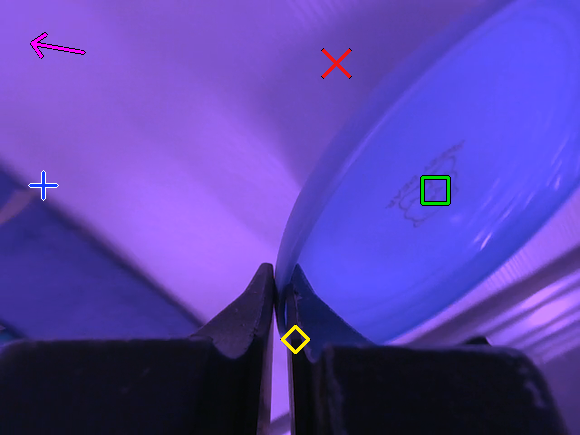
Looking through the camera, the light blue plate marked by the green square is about 0.17 m away.
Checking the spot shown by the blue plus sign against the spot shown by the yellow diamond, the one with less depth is the spot shown by the yellow diamond.
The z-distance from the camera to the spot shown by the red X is 0.23 m.
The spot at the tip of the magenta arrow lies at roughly 0.21 m from the camera.
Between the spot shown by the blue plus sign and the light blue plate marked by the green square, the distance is 0.26 m.
